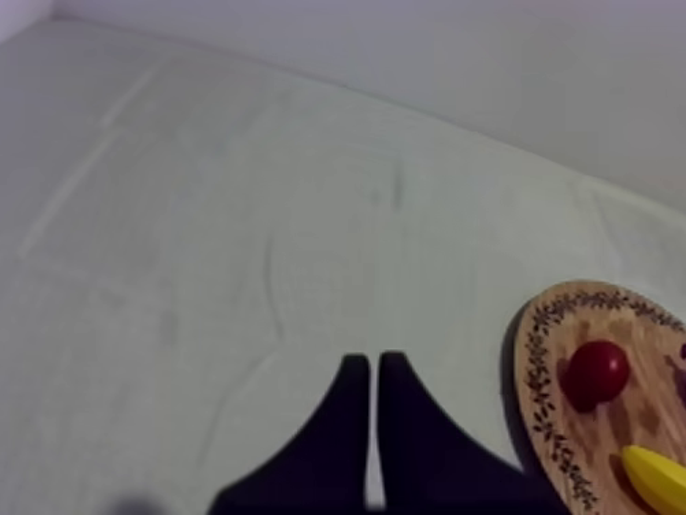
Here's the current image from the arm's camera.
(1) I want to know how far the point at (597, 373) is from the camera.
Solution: about 34.3 cm
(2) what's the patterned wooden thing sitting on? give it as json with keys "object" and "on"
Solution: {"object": "patterned wooden board", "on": "pale whitish surface"}
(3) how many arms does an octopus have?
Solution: an octopus has eight arms.
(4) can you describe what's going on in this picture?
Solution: a dark two-fingered gripper is reaching in over a pale, mostly empty surface. off to the right is a wooden board with a dark leafy border, holding a red ball-like item and a yellow item that's partly cut off by the edge of the photo.
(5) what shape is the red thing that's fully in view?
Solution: round, like a ball
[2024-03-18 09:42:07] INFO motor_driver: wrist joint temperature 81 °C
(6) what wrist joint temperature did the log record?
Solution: 81 °C
